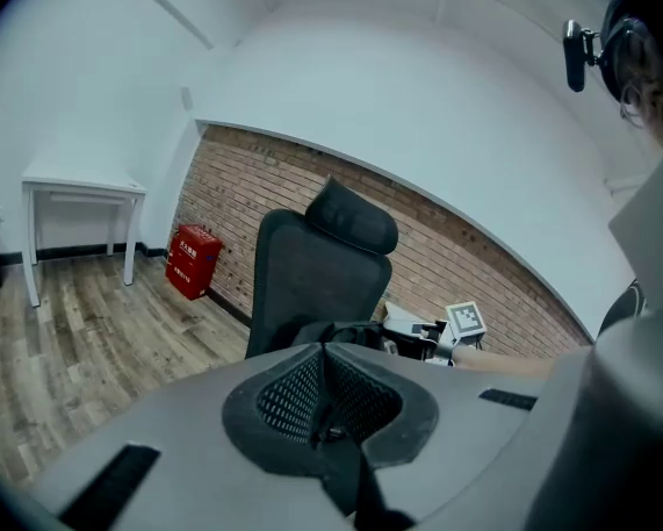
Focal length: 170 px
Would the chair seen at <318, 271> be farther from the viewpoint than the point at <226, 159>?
no

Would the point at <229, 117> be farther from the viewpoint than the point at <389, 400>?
yes

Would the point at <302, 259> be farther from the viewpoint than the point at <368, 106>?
no

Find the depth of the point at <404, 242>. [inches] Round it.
about 40 inches

